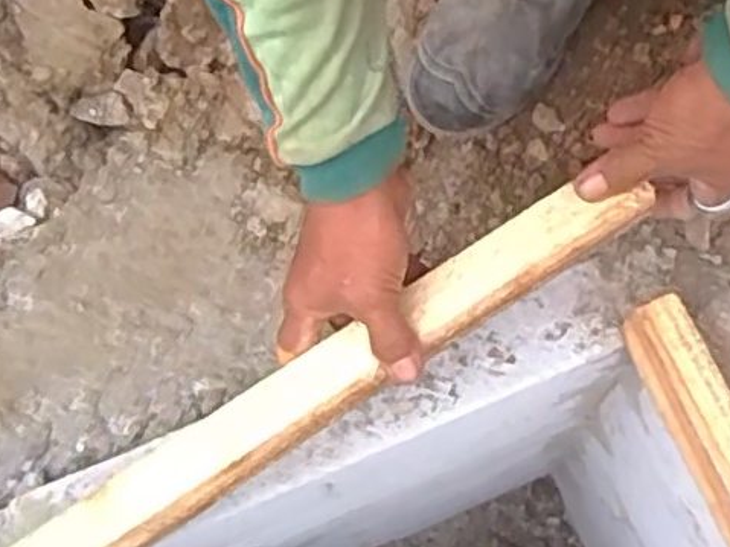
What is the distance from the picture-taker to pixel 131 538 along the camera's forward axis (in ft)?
1.854

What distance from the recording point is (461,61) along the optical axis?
64.1 cm

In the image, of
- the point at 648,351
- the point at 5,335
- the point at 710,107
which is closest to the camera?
the point at 710,107

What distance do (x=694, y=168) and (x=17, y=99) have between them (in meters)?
0.528

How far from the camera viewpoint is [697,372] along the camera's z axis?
55.9 cm

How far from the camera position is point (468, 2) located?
64.9cm

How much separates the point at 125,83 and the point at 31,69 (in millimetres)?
72

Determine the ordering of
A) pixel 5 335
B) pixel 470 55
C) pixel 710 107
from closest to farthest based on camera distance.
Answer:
pixel 710 107 → pixel 470 55 → pixel 5 335

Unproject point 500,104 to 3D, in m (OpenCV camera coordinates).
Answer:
(0.103, -0.127, 0.642)

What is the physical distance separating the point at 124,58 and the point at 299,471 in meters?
0.352

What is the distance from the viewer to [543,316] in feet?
2.101

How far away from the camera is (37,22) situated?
2.294 ft

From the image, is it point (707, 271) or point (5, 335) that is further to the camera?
point (5, 335)

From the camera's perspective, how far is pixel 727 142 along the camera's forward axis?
0.452 m

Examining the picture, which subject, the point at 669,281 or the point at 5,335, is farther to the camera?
the point at 5,335

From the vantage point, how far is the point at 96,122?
2.455ft

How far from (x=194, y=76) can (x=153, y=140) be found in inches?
2.40

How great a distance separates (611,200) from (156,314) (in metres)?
0.363

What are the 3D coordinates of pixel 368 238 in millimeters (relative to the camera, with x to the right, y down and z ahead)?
(4, -20, 489)

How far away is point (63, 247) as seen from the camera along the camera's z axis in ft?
2.353

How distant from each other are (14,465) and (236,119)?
0.299 metres

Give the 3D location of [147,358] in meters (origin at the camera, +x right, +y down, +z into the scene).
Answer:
(-0.159, 0.062, 0.685)
